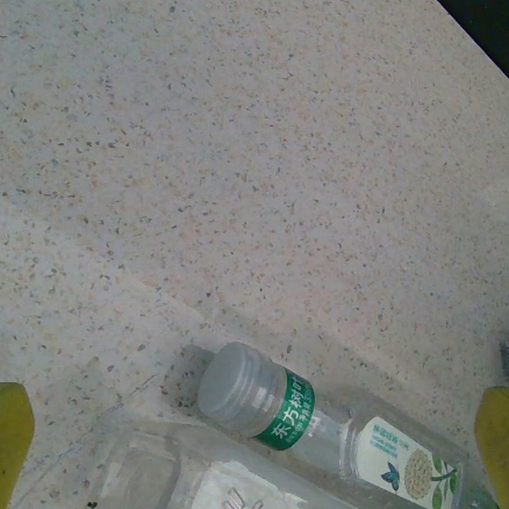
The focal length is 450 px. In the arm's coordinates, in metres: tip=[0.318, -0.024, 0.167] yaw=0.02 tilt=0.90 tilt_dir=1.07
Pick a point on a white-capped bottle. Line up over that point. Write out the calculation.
White-capped bottle: at (402, 470)
Spot straight below the gripper: (85, 384)
Offset right in the picture ≈ 0.152 m
Offset up in the picture ≈ -0.043 m
Picture right, in the arm's axes = (cos(yaw), sin(yaw)) = (cos(0.02), sin(0.02)) = (1.000, 0.020)
Picture up, in the arm's axes = (-sin(yaw), cos(yaw)) = (-0.020, 1.000)
Move = offset right × picture right + offset up × picture up = 0.152 × (1.000, 0.020) + (-0.043) × (-0.020, 1.000) = (0.153, -0.040) m
Target = tip + move = (0.318, -0.024) + (0.153, -0.040) = (0.471, -0.064) m
Distance to move = √(0.153² + (-0.040)²) = 0.158 m
Lined up to begin with (within 0.02 m)? 0.158 ≥ 0.02, so no
